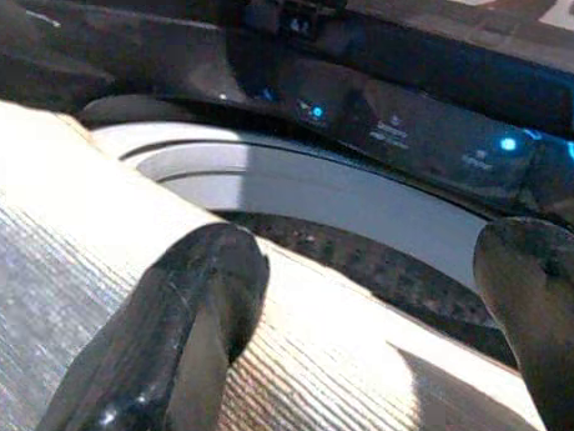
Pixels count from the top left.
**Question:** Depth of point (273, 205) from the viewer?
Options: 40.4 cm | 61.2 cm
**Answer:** 61.2 cm

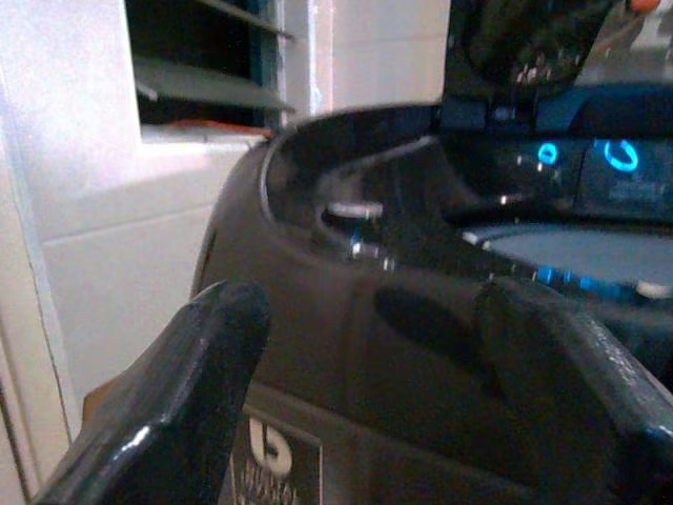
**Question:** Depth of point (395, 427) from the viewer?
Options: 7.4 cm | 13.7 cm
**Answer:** 13.7 cm

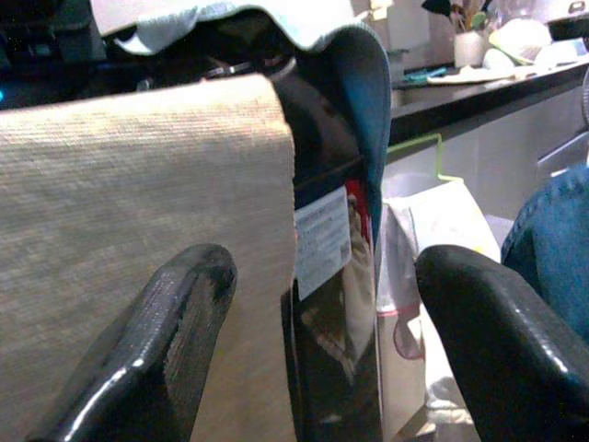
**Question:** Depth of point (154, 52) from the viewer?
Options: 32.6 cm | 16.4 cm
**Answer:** 32.6 cm

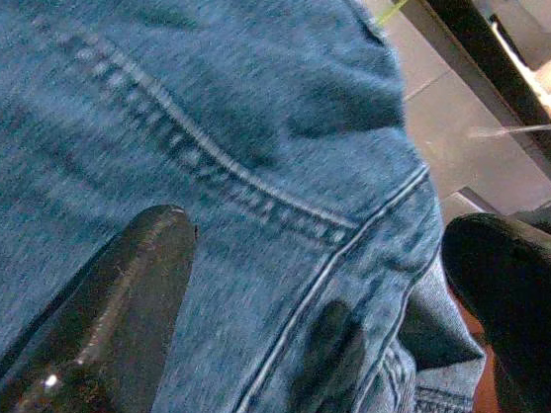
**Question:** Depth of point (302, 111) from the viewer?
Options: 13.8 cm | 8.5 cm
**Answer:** 13.8 cm

